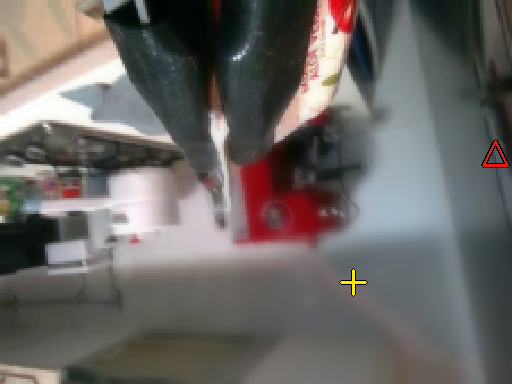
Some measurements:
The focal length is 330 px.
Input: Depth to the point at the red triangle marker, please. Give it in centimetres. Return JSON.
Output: {"value_cm": 71.0}
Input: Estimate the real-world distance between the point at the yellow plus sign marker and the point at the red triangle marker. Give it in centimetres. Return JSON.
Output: {"value_cm": 44.5}
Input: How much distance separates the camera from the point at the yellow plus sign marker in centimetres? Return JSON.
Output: {"value_cm": 84.6}
